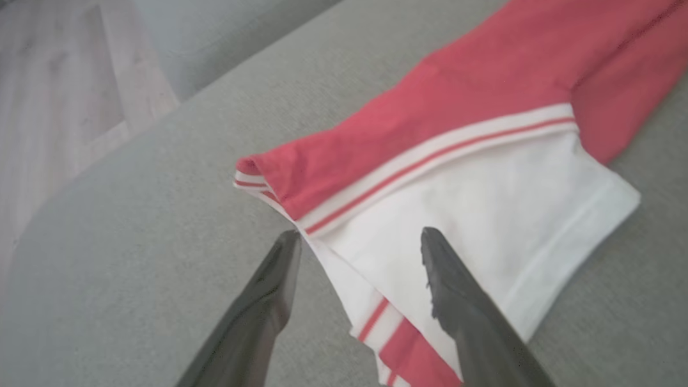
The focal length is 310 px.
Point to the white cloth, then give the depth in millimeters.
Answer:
[495,203], 159 millimeters

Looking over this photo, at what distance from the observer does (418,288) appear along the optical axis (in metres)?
0.148

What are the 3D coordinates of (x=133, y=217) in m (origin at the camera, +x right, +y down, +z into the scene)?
(-0.172, 0.020, 0.260)

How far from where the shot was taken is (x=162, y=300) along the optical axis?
0.209m

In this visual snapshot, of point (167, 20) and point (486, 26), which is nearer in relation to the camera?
point (486, 26)

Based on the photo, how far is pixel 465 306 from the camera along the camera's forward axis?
0.072 meters

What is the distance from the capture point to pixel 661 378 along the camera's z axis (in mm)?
123

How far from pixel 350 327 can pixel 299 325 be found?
0.029 meters

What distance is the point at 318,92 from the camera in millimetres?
265

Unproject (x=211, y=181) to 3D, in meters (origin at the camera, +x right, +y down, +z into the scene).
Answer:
(-0.103, -0.009, 0.250)

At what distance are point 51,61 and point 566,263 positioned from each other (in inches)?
83.91

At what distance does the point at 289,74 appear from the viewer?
0.295 m

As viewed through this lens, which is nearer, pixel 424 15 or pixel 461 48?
pixel 461 48

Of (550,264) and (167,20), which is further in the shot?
(167,20)

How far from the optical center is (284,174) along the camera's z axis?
177mm

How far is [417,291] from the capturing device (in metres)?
0.148

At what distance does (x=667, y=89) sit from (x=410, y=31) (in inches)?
7.26

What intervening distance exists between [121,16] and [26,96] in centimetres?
55.4
